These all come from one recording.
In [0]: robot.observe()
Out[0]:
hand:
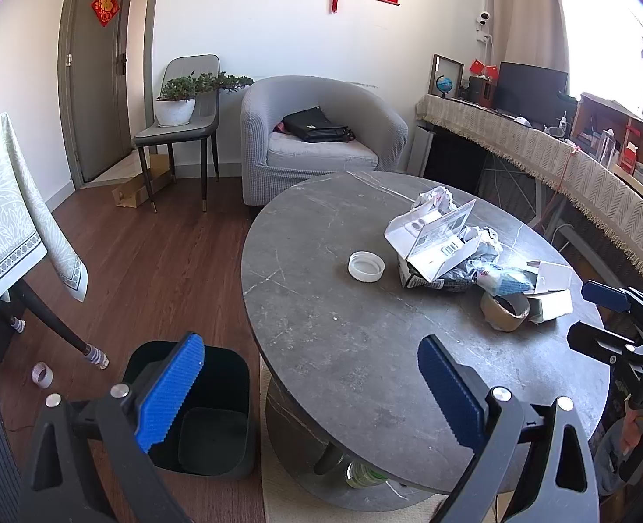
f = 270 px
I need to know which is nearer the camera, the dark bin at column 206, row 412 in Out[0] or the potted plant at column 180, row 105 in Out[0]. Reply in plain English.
The dark bin sits closer.
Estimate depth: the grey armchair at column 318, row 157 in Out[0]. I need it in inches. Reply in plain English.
40.7 inches.
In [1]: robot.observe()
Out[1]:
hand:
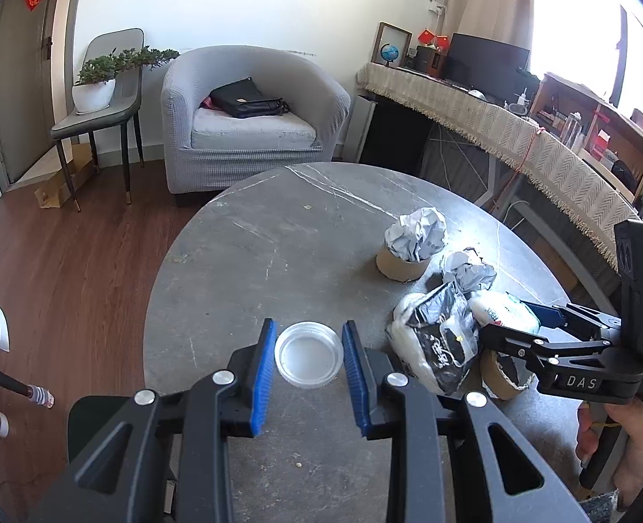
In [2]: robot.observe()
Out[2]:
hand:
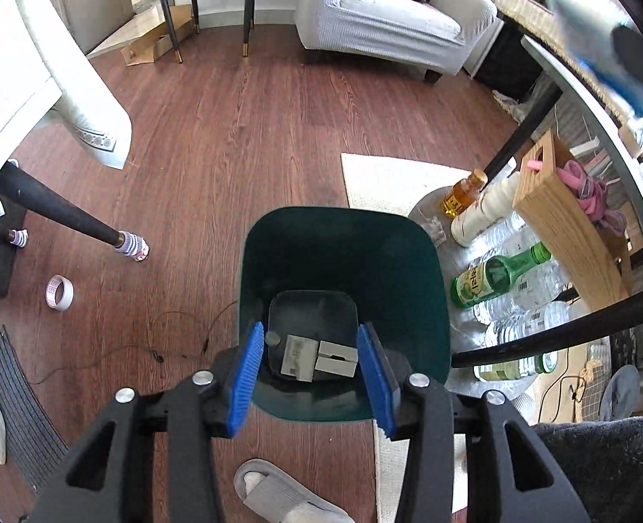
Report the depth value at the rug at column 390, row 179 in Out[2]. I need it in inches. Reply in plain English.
Maybe 27.1 inches.
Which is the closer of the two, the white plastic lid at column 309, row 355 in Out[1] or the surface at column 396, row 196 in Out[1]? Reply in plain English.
That's the white plastic lid at column 309, row 355 in Out[1].
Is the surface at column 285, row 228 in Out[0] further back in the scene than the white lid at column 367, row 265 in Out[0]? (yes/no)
yes
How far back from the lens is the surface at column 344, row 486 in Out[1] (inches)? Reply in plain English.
Depth: 3.9 inches.
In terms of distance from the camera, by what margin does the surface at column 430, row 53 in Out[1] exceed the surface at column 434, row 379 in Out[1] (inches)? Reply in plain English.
About 42.1 inches.
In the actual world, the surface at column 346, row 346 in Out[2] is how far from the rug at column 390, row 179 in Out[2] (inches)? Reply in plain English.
I get 17.8 inches.
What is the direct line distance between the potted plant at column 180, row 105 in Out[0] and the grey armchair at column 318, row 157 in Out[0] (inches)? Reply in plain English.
Straight line: 29.2 inches.
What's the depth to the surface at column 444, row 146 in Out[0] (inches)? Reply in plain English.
It's roughly 55.0 inches from the lens.
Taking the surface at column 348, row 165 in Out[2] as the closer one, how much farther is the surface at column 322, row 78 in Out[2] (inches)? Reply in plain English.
The surface at column 322, row 78 in Out[2] is farther by 5.8 inches.
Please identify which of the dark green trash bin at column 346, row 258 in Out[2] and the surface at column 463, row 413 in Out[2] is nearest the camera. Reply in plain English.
Closer: the surface at column 463, row 413 in Out[2]
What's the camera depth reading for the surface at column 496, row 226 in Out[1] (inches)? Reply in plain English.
13.8 inches.
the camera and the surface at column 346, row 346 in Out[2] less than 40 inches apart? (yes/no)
yes
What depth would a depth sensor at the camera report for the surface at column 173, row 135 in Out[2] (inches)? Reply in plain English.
About 25.5 inches from the camera.
